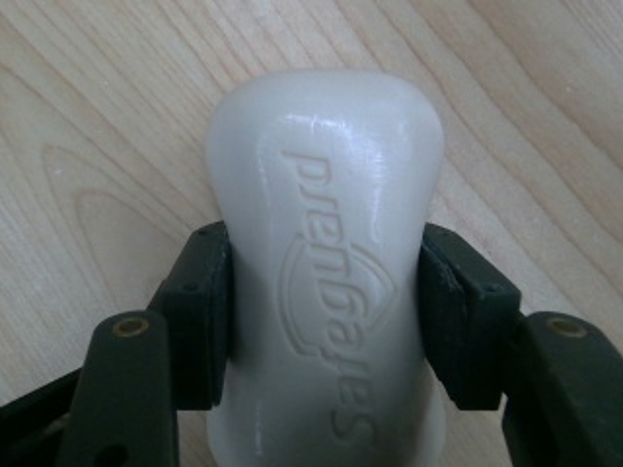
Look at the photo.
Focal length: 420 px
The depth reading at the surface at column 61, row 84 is 10.8 centimetres.
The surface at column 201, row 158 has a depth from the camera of 10.9 centimetres.
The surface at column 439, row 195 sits 11.3 centimetres from the camera.
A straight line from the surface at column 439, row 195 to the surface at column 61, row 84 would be 10.4 centimetres long.
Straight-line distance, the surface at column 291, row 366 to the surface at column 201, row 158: 6.2 centimetres.
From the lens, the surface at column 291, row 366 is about 7.2 centimetres away.
